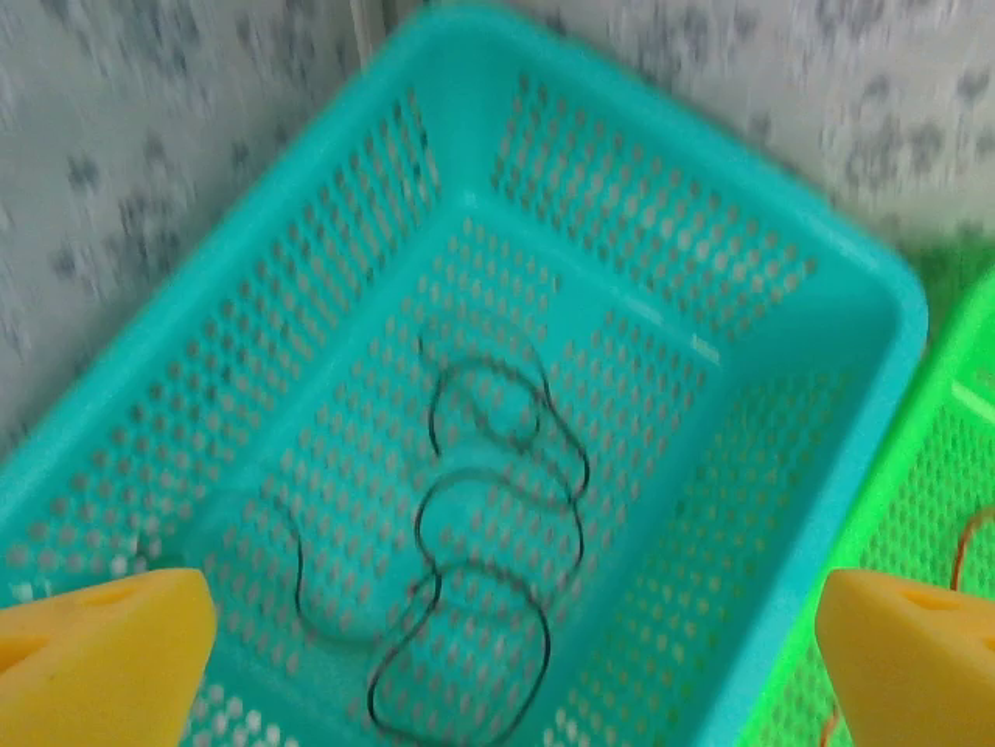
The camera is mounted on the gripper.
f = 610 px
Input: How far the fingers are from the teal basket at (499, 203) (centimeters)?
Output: 29.5
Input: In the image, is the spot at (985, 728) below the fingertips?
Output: yes
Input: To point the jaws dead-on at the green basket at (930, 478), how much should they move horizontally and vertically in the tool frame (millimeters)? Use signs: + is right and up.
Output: +238, -130
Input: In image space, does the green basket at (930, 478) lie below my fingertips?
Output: no
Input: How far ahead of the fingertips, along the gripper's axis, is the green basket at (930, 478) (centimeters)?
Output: 21.9
